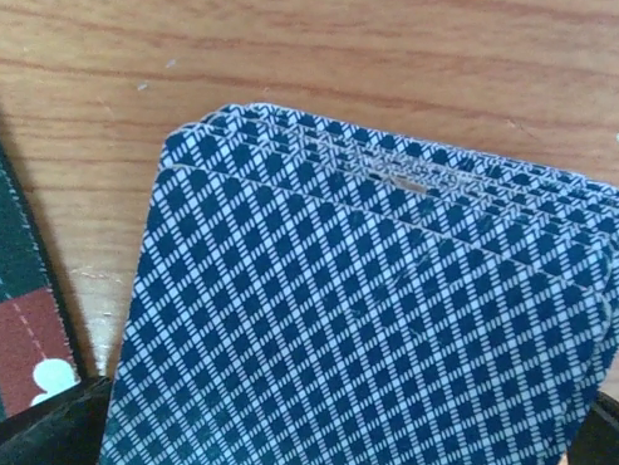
**How distant is the spot at pixel x=55, y=229 from the spot at pixel x=548, y=194 (centimetres)?**
8.3

**depth of the spot at pixel x=339, y=444
Give it in centimetres.**
7.1

**distance from camera to the spot at pixel x=116, y=99 (centimetres)?**
8.5

**Which one is less deep in the scene, the spot at pixel x=3, y=146 or the spot at pixel x=263, y=151?**
spot at pixel x=263, y=151

**Looking at this photo, what's the depth of the spot at pixel x=246, y=414 (centimetres)?**
7.3

**Depth of the spot at pixel x=55, y=229 from the viewer (centimetres)?**
9.0

